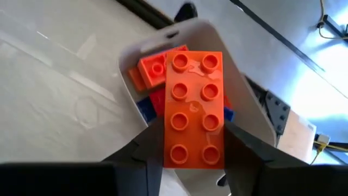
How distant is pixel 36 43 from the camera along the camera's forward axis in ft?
0.762

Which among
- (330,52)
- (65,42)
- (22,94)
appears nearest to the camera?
(22,94)

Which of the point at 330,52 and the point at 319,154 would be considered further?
the point at 330,52

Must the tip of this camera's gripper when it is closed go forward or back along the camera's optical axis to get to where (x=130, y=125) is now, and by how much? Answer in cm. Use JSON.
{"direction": "forward", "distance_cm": 14.4}

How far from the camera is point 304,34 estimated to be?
1792 millimetres

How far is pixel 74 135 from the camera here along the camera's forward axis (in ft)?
0.748

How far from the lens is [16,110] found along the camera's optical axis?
0.696 ft

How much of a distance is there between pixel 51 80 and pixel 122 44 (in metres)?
0.110

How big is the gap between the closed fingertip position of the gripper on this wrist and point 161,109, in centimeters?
10.4

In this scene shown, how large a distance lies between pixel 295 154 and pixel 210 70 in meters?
0.357

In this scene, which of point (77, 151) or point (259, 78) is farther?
point (259, 78)

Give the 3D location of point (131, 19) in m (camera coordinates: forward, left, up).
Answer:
(0.283, 0.068, 0.125)

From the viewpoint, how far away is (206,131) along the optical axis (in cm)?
9.5

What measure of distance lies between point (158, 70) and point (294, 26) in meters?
2.108

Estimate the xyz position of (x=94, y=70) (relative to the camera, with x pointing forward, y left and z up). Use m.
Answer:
(0.251, 0.113, 0.039)

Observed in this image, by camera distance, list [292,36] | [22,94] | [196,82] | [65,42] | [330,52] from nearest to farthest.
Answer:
[196,82] < [22,94] < [65,42] < [292,36] < [330,52]

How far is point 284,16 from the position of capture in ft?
5.721

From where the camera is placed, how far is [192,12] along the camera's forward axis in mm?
282

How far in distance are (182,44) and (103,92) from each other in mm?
130

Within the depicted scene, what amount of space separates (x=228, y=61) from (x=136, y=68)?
0.120 meters

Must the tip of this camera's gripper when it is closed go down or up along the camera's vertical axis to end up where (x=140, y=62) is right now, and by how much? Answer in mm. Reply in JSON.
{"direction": "up", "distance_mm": 58}

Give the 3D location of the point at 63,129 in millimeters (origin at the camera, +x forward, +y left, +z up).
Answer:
(225, 141, -42)

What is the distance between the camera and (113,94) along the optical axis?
0.831 ft

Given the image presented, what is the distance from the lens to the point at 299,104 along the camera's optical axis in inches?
63.06

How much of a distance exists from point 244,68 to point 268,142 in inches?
52.59

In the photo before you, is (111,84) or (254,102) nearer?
(254,102)

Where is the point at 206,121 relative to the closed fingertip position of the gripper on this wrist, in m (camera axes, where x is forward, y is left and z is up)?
(-0.013, -0.008, 0.006)
